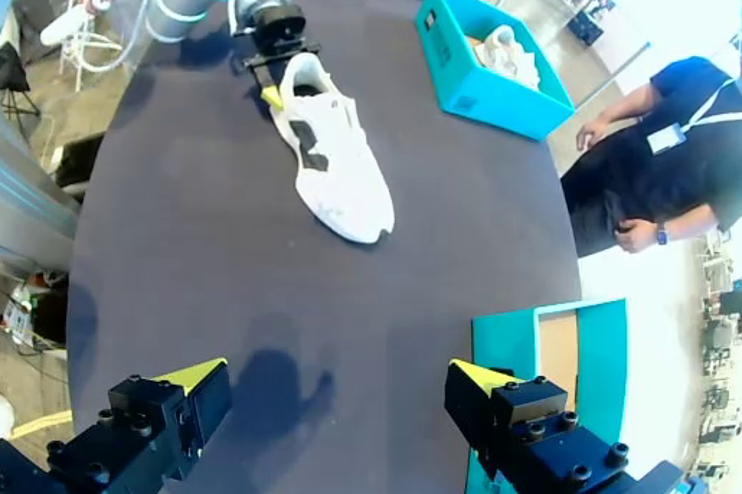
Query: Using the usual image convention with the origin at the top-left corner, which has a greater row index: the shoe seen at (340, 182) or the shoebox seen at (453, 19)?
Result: The shoe.
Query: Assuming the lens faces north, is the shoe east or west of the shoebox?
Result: West.
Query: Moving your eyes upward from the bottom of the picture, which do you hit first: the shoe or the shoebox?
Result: The shoe.
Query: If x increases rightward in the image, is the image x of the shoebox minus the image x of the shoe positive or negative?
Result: Positive.
